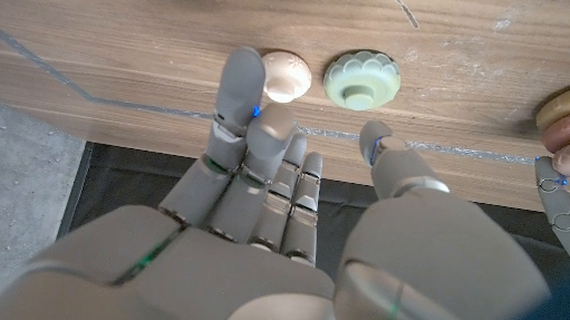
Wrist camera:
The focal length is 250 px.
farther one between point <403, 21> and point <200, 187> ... Point <403, 21>
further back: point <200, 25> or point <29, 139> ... Point <29, 139>
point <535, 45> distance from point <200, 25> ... 238 millimetres
